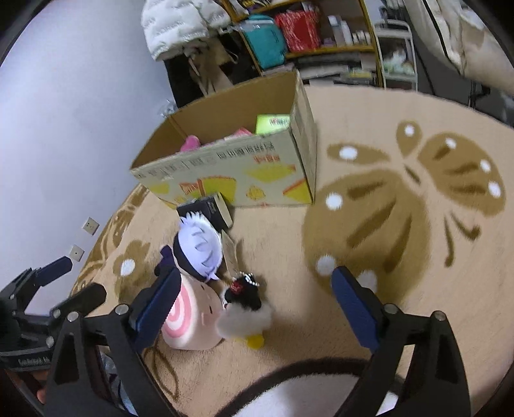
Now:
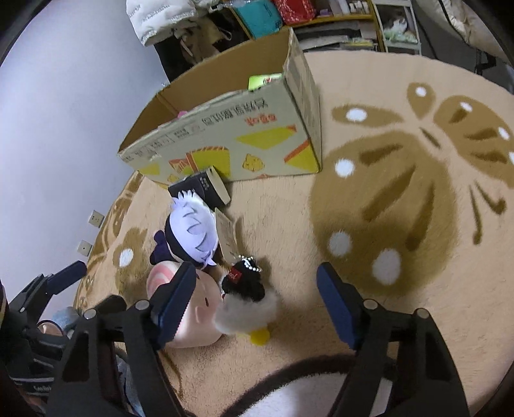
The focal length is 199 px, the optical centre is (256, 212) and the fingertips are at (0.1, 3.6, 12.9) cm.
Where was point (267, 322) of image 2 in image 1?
[262, 329]
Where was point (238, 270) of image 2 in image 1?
[240, 283]
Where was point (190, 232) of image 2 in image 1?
[197, 249]
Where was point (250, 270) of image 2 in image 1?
[250, 284]
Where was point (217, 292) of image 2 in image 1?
[218, 302]
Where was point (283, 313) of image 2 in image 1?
[276, 322]
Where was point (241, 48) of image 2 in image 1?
[251, 85]
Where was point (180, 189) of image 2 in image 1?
[189, 210]
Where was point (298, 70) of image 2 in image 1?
[300, 113]
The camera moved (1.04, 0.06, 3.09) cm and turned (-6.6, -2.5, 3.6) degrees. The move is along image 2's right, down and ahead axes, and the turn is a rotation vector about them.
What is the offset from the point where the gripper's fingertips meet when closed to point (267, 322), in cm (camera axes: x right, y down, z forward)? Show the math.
In image 1: (262, 329)
Lens distortion: too large to triangulate
Depth by eye ≈ 13.9 cm
Right of the camera ≈ 0.9 cm
Down from the camera ≈ 8.6 cm
From the fingertips = (right, down, depth) − fingertips = (0.9, 8.6, 13.9) − (0.1, 3.6, 12.9) = (0.8, 5.0, 1.0) cm
Between the fingers? no
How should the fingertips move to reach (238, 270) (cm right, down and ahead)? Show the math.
In image 1: (240, 283)
Lens distortion: small
With the camera's turn undone = (240, 283) rotated by (6.6, 2.5, -3.6) degrees = (253, 259)
Shift in x = 253 − 238 = 15 px
Pixels from centre = 253 − 256 = -3 px
Depth = (focal length × move right − pixels from centre × move ahead) ÷ shift = (199 × 1.04 − (-3) × 3.09) ÷ 15 = (206.96 − (-9.27)) ÷ 15 = 216.23 ÷ 15 = 14.4 cm
Right of the camera = (x − centre x) × depth ÷ focal length = (238 − 256) × 14.4 ÷ 199 = -1.3 cm
Down from the camera = (y − centre y) × depth ÷ focal length = (270 − 212) × 14.4 ÷ 199 = 4.2 cm
From the fingertips = (right, down, depth) − fingertips = (-1.3, 4.2, 14.4) − (0.1, 3.6, 12.9) = (-1.4, 0.6, 1.5) cm
Between the fingers? maybe
